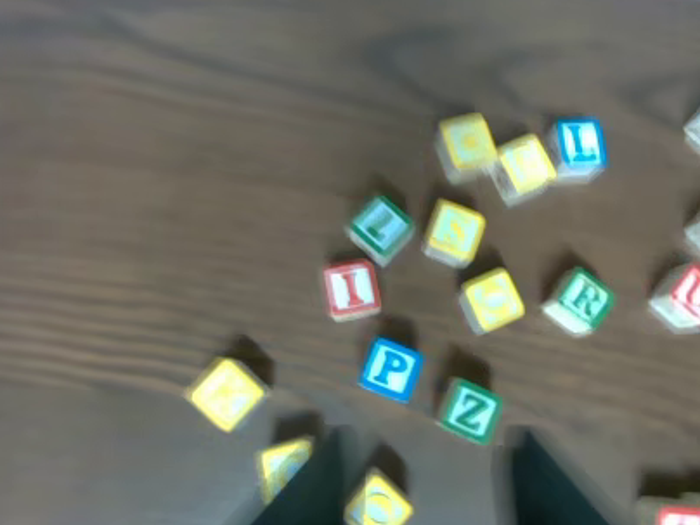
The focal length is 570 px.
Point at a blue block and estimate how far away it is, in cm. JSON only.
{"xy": [394, 362], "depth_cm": 33.3}
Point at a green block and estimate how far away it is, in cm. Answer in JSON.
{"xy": [472, 404], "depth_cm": 33.3}
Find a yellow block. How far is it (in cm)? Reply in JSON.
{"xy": [224, 394], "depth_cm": 31.9}
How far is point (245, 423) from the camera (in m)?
0.34
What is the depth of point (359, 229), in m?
0.35
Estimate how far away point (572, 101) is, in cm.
41.6
